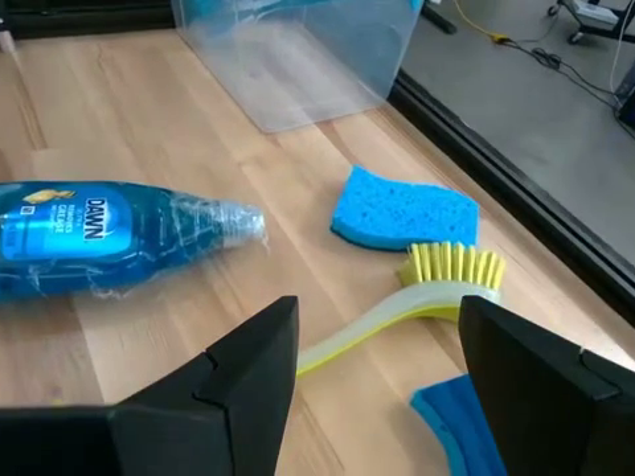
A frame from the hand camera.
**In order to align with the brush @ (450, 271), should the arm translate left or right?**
right

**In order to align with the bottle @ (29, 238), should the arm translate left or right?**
left

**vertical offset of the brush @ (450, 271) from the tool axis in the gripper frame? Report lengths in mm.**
59 mm down

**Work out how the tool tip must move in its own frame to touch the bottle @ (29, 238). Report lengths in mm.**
173 mm to the left, 20 mm down, 108 mm forward

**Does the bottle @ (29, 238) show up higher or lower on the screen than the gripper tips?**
higher

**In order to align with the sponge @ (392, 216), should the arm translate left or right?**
right

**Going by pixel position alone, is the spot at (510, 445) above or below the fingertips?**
below

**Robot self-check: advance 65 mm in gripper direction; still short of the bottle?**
yes

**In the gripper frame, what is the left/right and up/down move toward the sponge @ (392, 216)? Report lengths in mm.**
23 mm to the right, 39 mm down

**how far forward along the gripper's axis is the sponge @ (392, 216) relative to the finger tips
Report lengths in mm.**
roughly 205 mm

